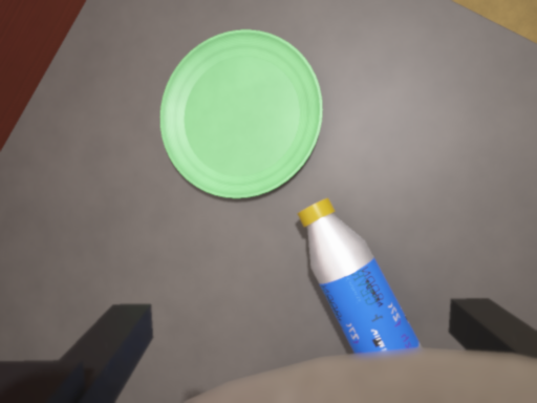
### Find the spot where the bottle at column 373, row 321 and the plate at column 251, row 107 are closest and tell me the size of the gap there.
roughly 3.2 cm

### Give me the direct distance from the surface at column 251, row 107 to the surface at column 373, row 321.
roughly 21.8 cm

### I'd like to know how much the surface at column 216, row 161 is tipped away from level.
roughly 0°

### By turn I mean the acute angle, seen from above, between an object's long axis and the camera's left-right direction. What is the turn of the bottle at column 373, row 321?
roughly 63°

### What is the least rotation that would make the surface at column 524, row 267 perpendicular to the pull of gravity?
roughly 0°

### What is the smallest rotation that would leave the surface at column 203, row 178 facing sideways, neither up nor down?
roughly 65°

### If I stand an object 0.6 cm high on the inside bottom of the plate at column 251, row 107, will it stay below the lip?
yes

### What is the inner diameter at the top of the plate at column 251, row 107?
roughly 15.5 cm

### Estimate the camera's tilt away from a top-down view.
roughly 12°

